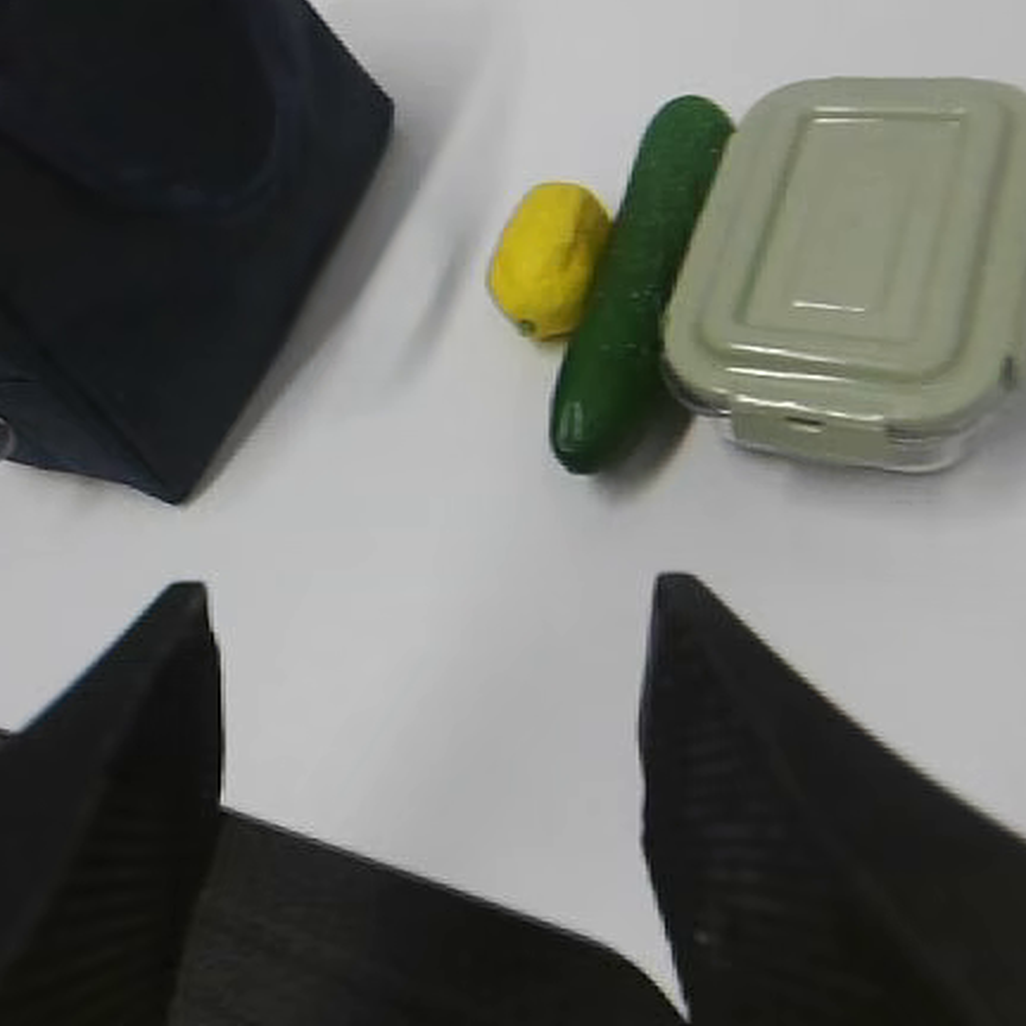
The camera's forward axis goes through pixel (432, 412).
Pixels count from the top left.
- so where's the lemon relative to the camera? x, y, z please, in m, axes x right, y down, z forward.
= [0.047, -0.069, 0.439]
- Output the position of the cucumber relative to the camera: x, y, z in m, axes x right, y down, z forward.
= [0.060, -0.008, 0.395]
